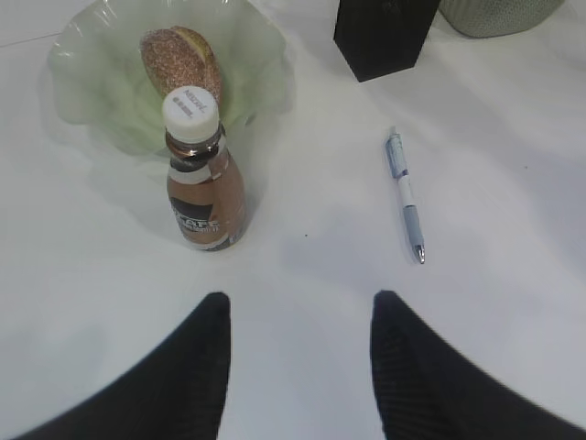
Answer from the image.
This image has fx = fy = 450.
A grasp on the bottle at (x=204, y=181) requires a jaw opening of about 1.9 inches.
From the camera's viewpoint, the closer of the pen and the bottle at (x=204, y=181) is the bottle.
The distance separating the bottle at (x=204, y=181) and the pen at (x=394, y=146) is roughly 8.7 inches.
